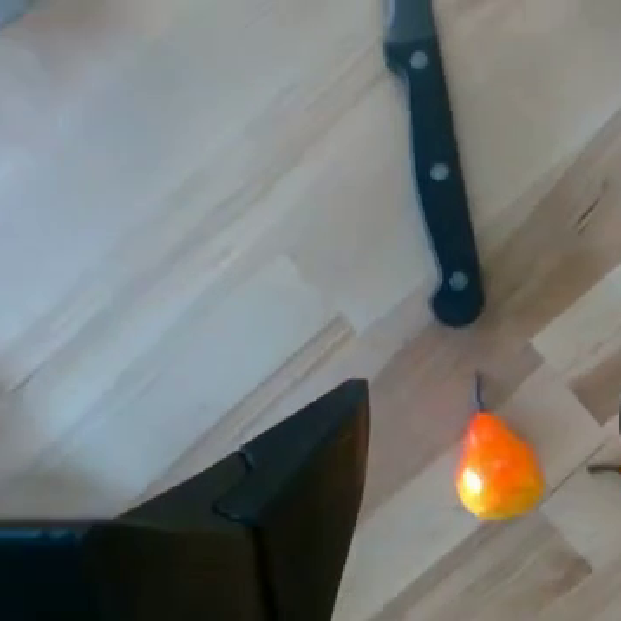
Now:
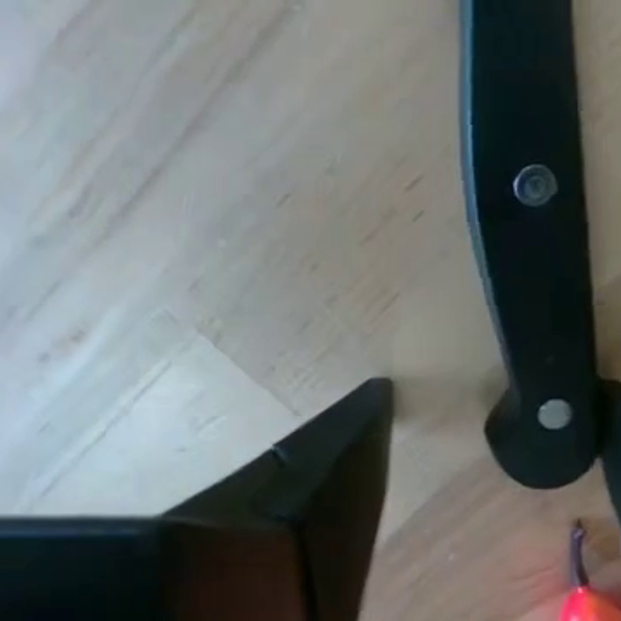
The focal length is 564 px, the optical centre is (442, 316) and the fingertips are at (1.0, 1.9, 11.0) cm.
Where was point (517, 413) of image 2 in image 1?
[442, 285]
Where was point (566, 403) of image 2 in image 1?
[463, 273]
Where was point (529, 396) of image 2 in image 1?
[446, 274]
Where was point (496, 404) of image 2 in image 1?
[430, 294]
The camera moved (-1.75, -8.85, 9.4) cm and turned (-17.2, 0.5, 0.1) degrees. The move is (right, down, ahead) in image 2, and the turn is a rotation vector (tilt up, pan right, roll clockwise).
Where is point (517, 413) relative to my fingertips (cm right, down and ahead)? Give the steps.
Match in image 1: (442, 285)
Lens distortion: small
Without the rotation = (442, 285) rotated by (17.2, -0.5, -0.1) degrees = (437, 107)
Parallax in y = 107 - 413 = -306 px
Pixels from centre = 107 - 316 = -209 px
Depth = (focal length * move down - pixels from centre * move ahead) / parallax = (564 * (-8.85) - (-209) * 9.4) / (-306) = (-4991.4 - (-1964.6)) / (-306) = -3026.8 / (-306) = 9.9 cm
Right of the camera = (x - centre x) * depth / focal length = (517 - 442) * 9.9 / 564 = 1.3 cm
Down from the camera = (y - centre y) * depth / focal length = (413 - 316) * 9.9 / 564 = 1.7 cm
From the fingertips = (right, down, depth) - fingertips = (1.3, 1.7, 9.9) - (1.0, 1.9, 11.0) = (0.3, -0.2, -1.1) cm
Between the fingers? yes
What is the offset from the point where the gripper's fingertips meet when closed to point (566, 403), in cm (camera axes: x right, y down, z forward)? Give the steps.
Match in image 1: (463, 273)
Lens distortion: small
Without the rotation = (463, 273) rotated by (17.2, -0.5, -0.1) degrees = (459, 93)
Parallax in y = 93 - 403 = -310 px
Pixels from centre = 93 - 316 = -223 px
Depth = (focal length * move down - pixels from centre * move ahead) / parallax = (564 * (-8.85) - (-223) * 9.4) / (-310) = (-4991.4 - (-2096.2)) / (-310) = -2895.2 / (-310) = 9.3 cm
Right of the camera = (x - centre x) * depth / focal length = (566 - 442) * 9.3 / 564 = 2.0 cm
Down from the camera = (y - centre y) * depth / focal length = (403 - 316) * 9.3 / 564 = 1.4 cm
From the fingertips = (right, down, depth) - fingertips = (2.0, 1.4, 9.3) - (1.0, 1.9, 11.0) = (1.0, -0.5, -1.7) cm
Between the fingers? yes
